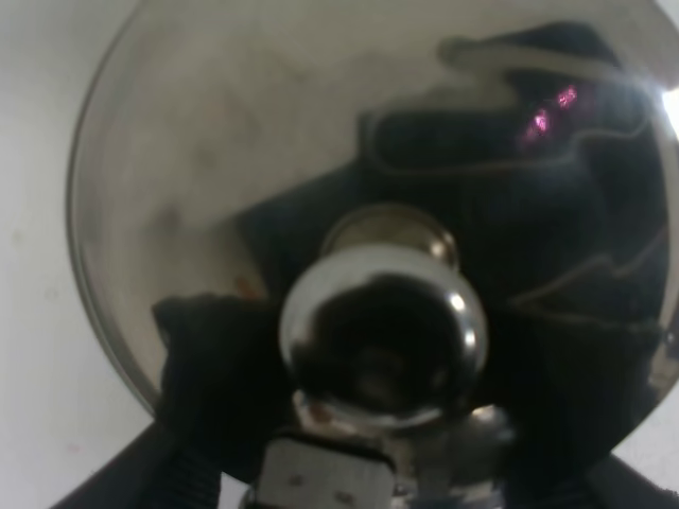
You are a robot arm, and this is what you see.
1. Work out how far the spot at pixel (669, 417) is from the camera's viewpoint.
It's roughly 0.178 meters from the lens.
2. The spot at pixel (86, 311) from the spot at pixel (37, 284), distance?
About 0.015 meters, straight-line.
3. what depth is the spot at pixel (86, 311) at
Looks like 0.177 meters.
